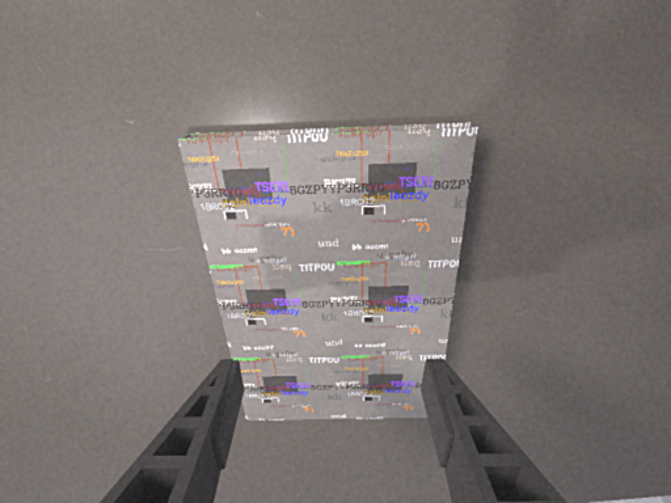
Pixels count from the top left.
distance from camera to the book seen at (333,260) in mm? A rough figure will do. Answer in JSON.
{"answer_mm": 177}
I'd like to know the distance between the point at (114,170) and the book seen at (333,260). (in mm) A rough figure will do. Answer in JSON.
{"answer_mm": 107}
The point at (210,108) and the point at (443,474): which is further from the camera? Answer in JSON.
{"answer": "point at (443,474)"}
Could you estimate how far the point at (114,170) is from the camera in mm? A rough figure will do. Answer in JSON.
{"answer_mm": 168}
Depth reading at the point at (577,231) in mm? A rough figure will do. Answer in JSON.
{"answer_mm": 179}
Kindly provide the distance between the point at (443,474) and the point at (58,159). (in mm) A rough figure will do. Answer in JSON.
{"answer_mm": 316}
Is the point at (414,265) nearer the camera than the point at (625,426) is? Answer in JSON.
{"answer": true}
